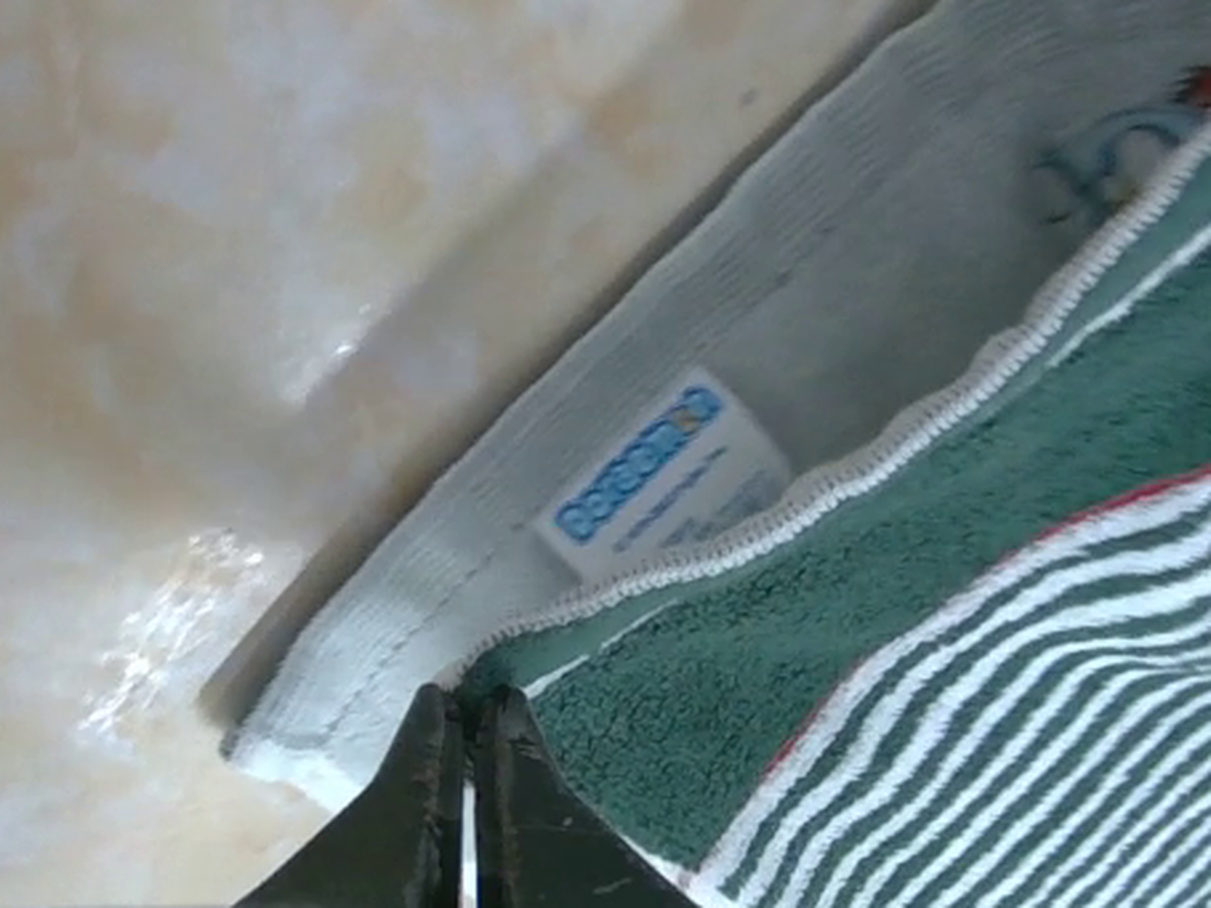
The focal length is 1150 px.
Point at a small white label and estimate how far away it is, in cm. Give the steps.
Pixel: (693, 469)
Opposite edges: (579, 573), (753, 416)
Size in pixels = sqrt((753 - 579)**2 + (573 - 416)**2) = 234 px
True size ~ 3.8 cm
Distance from the camera = focal length * true size / size in pixels = 1150 * 3.8 / 234 = 18.7 cm
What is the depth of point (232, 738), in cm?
17.6
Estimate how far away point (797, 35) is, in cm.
15.9
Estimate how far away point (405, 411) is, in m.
0.162
